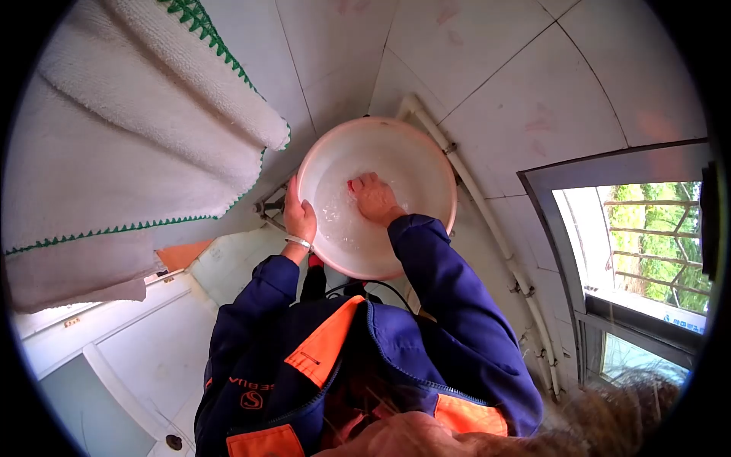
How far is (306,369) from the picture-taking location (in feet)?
0.580

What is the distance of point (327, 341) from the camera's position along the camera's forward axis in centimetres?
21.1

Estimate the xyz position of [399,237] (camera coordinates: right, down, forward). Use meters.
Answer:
(0.076, 0.030, 0.452)

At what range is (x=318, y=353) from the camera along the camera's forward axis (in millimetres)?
196

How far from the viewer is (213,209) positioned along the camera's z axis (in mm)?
357

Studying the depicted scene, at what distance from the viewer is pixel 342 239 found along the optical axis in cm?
54.9

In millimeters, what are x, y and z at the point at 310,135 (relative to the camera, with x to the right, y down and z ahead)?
(-137, -237, 603)

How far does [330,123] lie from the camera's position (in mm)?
635

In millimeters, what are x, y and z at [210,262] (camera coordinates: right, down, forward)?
(-931, 248, 1229)

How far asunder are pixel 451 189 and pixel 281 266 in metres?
0.368

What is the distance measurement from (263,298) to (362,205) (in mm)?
290

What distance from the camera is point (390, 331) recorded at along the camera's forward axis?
247 millimetres

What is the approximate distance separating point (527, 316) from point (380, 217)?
59.4 centimetres

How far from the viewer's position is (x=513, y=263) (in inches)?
18.95

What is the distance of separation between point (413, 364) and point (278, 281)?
263 mm

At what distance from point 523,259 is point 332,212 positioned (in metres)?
0.479

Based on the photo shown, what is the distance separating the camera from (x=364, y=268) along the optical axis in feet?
1.672
